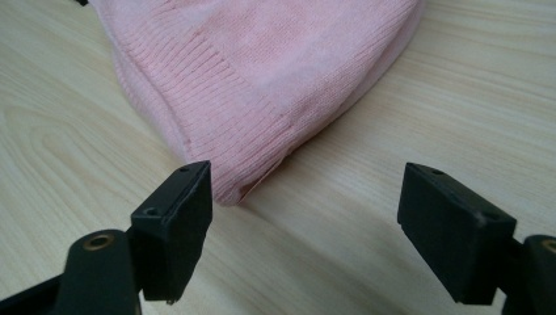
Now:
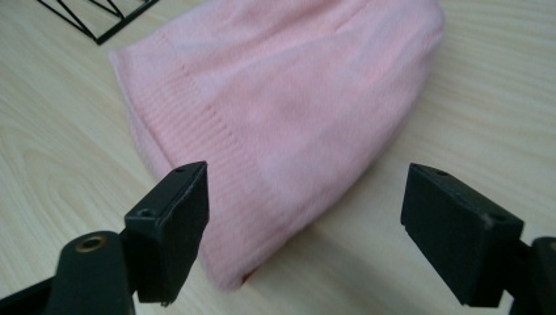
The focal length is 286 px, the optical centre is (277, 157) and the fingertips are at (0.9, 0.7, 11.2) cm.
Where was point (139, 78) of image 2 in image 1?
[123, 15]
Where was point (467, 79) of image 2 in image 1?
[469, 6]
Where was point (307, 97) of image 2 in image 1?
[302, 14]
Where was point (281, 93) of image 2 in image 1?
[274, 13]
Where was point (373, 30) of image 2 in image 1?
out of view
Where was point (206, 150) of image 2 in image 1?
[197, 77]
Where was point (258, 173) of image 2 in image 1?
[254, 90]
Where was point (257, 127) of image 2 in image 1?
[251, 51]
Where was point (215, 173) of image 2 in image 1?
[207, 98]
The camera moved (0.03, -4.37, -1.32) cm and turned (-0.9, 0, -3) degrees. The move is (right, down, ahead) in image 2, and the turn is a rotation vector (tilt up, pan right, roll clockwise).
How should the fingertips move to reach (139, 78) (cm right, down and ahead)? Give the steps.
Match in image 1: (123, 15)
Lens distortion: small
Without the rotation = (123, 15) rotated by (0.9, 0, 3) degrees = (130, 1)
Disparity in y = 1 − 78 = -77 px
Pixels from centre = 1 − 157 = -156 px
Depth = (focal length × move down − pixels from centre × move ahead) / disparity = (286 × (-4.37) − (-156) × (-1.32)) / (-77) = (-1249.82 − 205.92) / (-77) = -1455.74 / (-77) = 18.9 cm
Right of the camera = (x − centre x) × depth / focal length = (139 − 277) × 18.9 / 286 = -9.1 cm
Down from the camera = (y − centre y) × depth / focal length = (78 − 157) × 18.9 / 286 = -5.2 cm
Offset = (right, down, depth) − fingertips = (-9.1, -5.2, 18.9) − (0.9, 0.7, 11.2) = (-10.0, -5.9, 7.7) cm
Between the fingers? no
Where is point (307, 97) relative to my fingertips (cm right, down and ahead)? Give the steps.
Match in image 1: (302, 14)
Lens distortion: small
Without the rotation = (302, 14) rotated by (0.9, 0, 3) degrees = (310, 10)
Disparity in y = 10 − 97 = -87 px
Pixels from centre = 10 − 157 = -147 px
Depth = (focal length × move down − pixels from centre × move ahead) / disparity = (286 × (-4.37) − (-147) × (-1.32)) / (-87) = (-1249.82 − 194.04) / (-87) = -1443.86 / (-87) = 16.6 cm
Right of the camera = (x − centre x) × depth / focal length = (307 − 277) × 16.6 / 286 = 1.7 cm
Down from the camera = (y − centre y) × depth / focal length = (97 − 157) × 16.6 / 286 = -3.5 cm
Offset = (right, down, depth) − fingertips = (1.7, -3.5, 16.6) − (0.9, 0.7, 11.2) = (0.8, -4.2, 5.4) cm
Between the fingers? no
